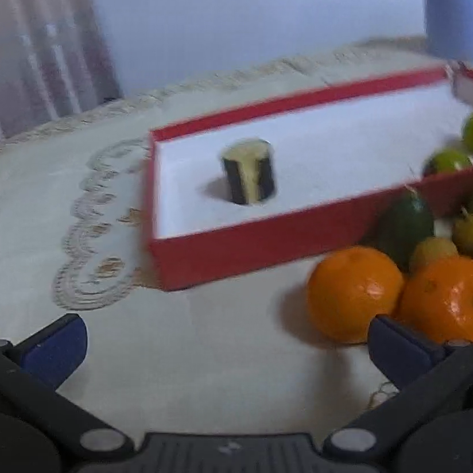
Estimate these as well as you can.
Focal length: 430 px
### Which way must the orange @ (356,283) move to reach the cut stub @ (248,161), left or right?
Left

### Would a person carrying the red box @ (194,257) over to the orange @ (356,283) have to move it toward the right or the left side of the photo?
Right

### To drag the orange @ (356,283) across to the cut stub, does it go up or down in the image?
Up

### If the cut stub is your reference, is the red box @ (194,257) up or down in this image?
Down

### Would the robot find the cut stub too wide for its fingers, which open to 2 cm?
Yes

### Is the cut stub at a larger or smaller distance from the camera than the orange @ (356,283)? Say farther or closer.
Farther

